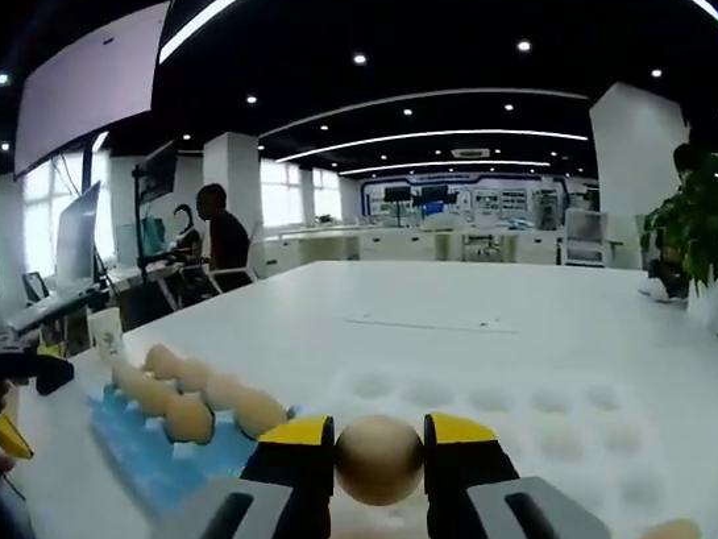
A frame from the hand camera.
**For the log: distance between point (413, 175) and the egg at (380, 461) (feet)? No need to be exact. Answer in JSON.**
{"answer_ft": 20}

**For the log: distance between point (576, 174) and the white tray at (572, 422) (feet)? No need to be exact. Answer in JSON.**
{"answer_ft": 22}

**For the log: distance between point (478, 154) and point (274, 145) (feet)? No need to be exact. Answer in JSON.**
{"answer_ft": 14}

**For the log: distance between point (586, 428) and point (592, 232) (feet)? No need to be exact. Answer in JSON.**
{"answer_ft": 9}

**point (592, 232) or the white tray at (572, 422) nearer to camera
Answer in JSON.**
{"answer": "white tray at (572, 422)"}

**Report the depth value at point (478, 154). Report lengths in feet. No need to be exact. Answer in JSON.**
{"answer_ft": 17}

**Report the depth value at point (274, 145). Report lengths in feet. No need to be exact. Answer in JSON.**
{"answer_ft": 17}

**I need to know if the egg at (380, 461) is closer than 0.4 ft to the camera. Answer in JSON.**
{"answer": true}

